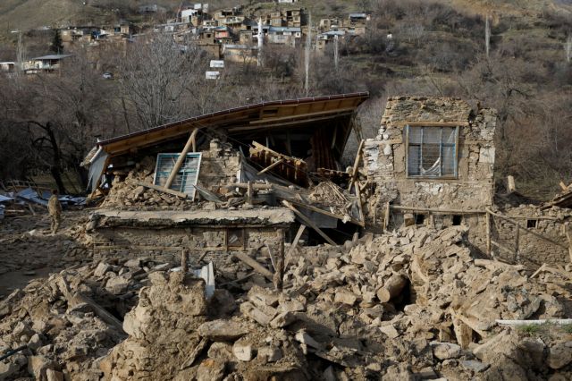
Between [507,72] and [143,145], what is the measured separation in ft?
96.0

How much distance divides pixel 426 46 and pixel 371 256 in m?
54.6

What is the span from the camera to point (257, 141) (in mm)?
19312

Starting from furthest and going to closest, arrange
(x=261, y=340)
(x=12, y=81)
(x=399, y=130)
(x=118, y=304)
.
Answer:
(x=12, y=81) → (x=399, y=130) → (x=118, y=304) → (x=261, y=340)

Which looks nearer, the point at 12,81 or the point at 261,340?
the point at 261,340

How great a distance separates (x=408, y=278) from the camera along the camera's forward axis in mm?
11398

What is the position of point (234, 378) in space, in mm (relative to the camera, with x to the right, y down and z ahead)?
(-523, 1916, 6750)

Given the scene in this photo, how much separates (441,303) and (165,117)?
22940 millimetres

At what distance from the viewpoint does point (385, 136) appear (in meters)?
15.9

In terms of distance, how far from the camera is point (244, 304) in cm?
784

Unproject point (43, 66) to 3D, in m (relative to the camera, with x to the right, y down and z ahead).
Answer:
(-20.49, -10.45, 55.97)

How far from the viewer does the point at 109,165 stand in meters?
16.4

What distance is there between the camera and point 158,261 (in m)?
13.6

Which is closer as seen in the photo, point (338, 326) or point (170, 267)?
point (338, 326)

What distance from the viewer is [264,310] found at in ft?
25.2

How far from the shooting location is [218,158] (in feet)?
54.1

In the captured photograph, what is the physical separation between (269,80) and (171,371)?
43029 millimetres

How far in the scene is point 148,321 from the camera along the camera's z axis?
7.82 m

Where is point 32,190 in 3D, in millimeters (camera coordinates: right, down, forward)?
(-9443, 17, 24703)

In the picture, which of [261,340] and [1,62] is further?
[1,62]

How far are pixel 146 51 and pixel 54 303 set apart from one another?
84.6 ft

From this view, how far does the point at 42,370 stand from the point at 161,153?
9.06m

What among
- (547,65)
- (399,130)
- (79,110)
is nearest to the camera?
(399,130)
